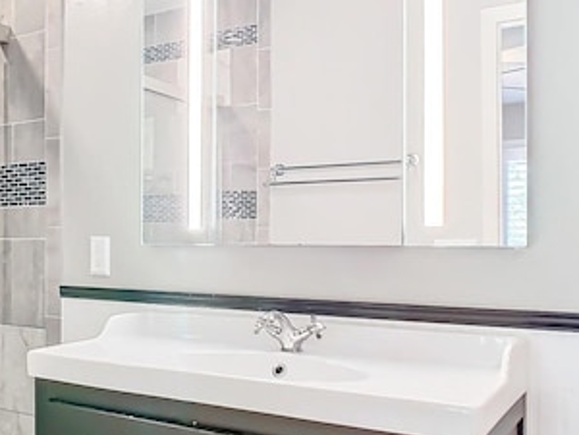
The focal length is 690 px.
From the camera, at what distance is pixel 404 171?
165 centimetres

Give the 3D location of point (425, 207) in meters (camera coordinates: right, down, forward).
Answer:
(0.29, -0.02, 1.62)

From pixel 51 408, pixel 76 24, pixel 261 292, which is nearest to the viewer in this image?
pixel 51 408

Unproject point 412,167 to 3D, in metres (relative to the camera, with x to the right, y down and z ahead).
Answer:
(0.27, -0.11, 1.64)

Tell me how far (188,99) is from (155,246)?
16.6 inches

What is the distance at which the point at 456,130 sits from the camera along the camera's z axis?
5.25 ft

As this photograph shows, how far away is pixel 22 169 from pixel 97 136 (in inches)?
14.1

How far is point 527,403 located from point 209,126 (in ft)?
3.33

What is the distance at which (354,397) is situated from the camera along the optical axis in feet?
3.95

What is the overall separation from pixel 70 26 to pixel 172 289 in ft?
2.99

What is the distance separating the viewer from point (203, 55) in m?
1.90

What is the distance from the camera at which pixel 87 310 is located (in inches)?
80.6

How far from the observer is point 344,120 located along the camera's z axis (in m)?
1.71

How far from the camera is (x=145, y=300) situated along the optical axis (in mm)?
1937

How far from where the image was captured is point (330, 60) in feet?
5.71

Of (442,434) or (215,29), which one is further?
(215,29)

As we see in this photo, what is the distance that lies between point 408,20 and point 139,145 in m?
0.81

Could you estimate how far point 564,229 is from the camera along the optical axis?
4.87 ft

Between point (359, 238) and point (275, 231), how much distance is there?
0.22 metres

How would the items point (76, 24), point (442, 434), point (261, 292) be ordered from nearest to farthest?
point (442, 434) < point (261, 292) < point (76, 24)

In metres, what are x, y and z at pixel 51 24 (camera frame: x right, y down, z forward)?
(-0.77, -0.63, 2.17)

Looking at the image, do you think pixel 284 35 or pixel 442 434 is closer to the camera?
pixel 442 434
